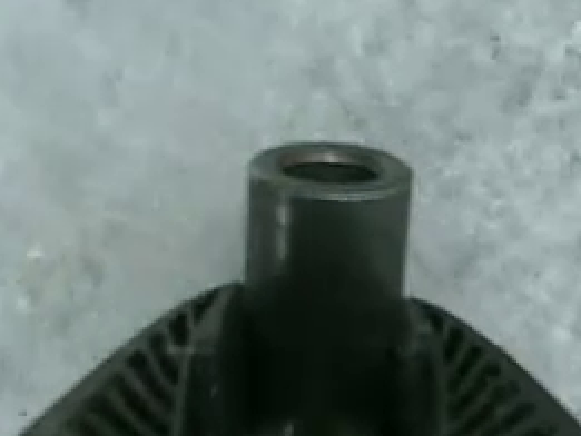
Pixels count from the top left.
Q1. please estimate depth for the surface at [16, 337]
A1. Relative to the camera, the surface at [16, 337] sits at a depth of 0.255 metres.

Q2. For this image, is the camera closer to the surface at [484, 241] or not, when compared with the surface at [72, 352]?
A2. yes

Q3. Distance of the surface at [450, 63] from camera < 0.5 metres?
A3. yes

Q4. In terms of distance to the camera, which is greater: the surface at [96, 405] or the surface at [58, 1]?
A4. Checking the surface at [96, 405] against the surface at [58, 1], the farther from the camera turns out to be the surface at [58, 1].

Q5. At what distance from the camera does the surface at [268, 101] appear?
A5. The z-distance from the camera to the surface at [268, 101] is 0.224 metres.

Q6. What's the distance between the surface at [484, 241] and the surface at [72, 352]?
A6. Straight-line distance, the surface at [484, 241] to the surface at [72, 352]: 0.107 metres.

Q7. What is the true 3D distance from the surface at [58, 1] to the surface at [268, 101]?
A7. The segment joining the surface at [58, 1] and the surface at [268, 101] has a length of 0.087 metres.

